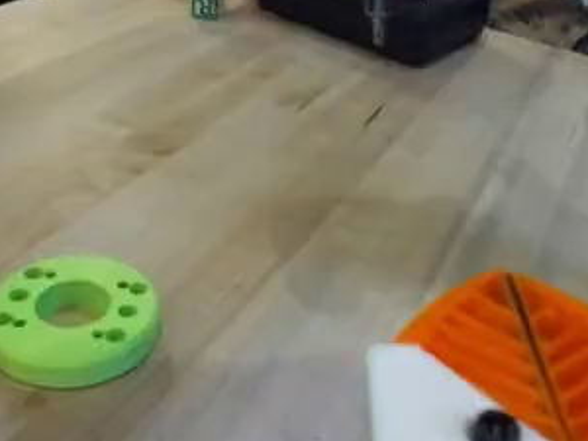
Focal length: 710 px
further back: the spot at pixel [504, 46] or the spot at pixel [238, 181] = The spot at pixel [504, 46]
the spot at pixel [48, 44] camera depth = 71.2 centimetres
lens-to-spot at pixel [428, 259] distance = 48.4 centimetres
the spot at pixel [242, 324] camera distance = 41.1 centimetres
